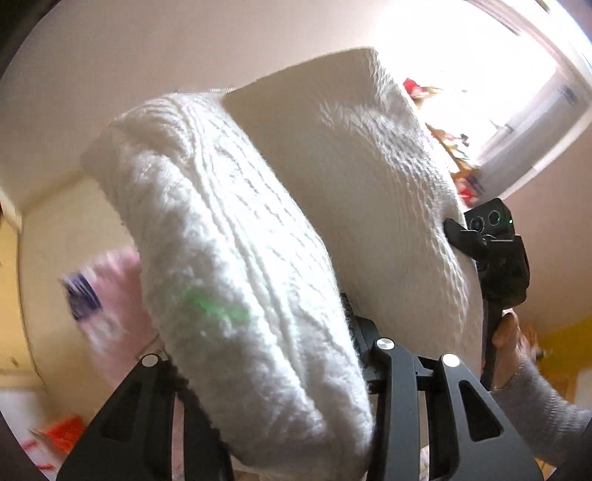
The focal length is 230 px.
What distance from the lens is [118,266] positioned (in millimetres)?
361

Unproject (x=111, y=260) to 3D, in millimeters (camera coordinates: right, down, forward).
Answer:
(-397, 32, 363)

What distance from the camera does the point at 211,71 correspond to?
838 millimetres

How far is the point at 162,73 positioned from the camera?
0.68 metres

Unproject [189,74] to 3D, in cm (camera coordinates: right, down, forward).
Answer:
(-53.1, -83.8, 77.8)

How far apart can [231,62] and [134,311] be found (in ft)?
3.87

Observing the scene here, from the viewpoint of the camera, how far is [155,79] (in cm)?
68.6

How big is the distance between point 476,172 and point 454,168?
51.0cm

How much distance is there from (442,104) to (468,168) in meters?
0.84

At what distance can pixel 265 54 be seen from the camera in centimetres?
89.2

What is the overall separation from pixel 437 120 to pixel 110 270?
2.49 metres

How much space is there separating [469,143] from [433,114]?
0.49 meters

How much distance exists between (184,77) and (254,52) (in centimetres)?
38.3

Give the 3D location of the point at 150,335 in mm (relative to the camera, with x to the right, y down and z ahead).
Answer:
(-286, 173, 348)

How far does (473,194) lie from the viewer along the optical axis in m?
1.75

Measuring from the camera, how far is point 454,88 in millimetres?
1672

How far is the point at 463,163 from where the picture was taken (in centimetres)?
151.9

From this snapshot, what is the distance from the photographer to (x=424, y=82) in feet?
5.41
